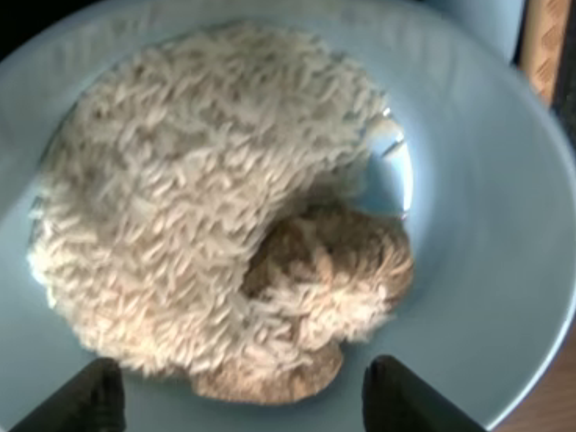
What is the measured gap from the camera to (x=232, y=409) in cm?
13.4

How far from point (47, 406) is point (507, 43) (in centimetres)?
11.3

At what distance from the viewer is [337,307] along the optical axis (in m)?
0.12

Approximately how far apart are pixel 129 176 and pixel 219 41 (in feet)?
0.12

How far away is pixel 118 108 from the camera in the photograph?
0.352 ft

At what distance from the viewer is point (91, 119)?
0.352ft

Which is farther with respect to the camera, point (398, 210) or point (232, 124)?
point (398, 210)

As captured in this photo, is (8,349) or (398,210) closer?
(8,349)

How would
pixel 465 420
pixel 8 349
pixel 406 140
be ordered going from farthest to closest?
1. pixel 406 140
2. pixel 8 349
3. pixel 465 420

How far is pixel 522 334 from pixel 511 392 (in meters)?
0.01

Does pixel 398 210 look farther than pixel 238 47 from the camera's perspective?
Yes

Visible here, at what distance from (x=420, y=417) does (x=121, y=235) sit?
0.235 ft

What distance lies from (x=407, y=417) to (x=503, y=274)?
0.05m

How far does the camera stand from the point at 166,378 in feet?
0.43

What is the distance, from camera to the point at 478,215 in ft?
0.39

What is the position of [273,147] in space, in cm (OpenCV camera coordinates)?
(-0.4, -1.5, 11.3)

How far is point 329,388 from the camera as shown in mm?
136

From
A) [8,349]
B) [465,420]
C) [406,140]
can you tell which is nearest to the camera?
[465,420]

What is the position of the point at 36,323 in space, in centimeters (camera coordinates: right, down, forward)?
(-5.8, 2.5, 11.3)

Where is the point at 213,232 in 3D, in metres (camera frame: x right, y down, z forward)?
(-0.017, 0.004, 0.114)

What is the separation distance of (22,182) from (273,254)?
57 millimetres

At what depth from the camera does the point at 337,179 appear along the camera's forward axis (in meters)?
0.12

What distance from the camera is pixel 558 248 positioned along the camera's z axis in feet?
0.33
